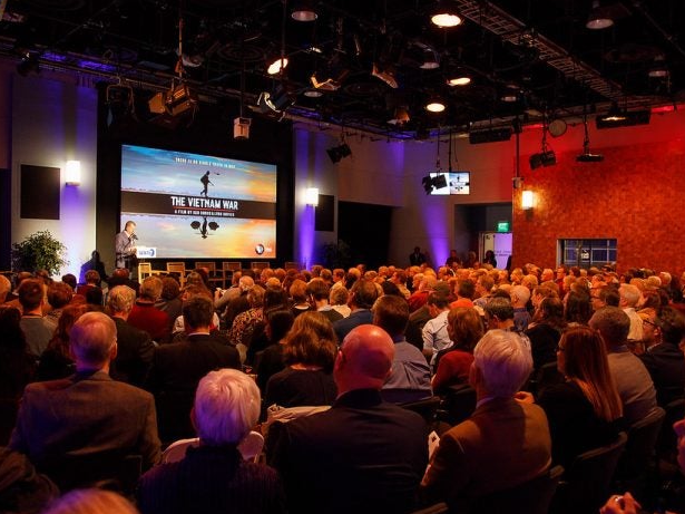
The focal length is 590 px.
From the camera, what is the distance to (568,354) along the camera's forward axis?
3025 mm

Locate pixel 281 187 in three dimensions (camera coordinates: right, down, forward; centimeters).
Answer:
(-165, -186, 1593)

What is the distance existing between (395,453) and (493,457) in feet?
1.35

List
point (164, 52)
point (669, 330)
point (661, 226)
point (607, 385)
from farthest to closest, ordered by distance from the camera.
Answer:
1. point (661, 226)
2. point (164, 52)
3. point (669, 330)
4. point (607, 385)

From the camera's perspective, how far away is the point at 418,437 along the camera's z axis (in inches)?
91.5

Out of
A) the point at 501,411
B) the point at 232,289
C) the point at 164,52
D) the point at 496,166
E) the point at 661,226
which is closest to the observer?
the point at 501,411

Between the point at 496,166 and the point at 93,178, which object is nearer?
the point at 93,178

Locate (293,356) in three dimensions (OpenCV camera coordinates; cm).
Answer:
(-29, 58, 347)

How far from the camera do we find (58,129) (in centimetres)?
1173

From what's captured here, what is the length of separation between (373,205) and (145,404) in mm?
17177

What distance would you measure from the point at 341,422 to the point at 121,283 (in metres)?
5.60

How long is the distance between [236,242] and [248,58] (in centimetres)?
678

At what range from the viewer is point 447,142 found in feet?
59.3

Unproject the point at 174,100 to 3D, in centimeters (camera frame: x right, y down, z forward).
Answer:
(-243, -225, 853)

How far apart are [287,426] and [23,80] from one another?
11.6m

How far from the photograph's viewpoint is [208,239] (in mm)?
14240

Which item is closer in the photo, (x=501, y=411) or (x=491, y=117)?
(x=501, y=411)

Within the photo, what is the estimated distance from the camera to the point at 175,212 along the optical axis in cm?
1364

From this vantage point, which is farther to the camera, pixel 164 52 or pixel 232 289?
pixel 164 52

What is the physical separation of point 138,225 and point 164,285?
7249 millimetres

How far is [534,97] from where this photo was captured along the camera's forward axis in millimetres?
13215

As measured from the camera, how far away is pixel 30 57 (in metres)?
9.66

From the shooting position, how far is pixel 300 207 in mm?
16226
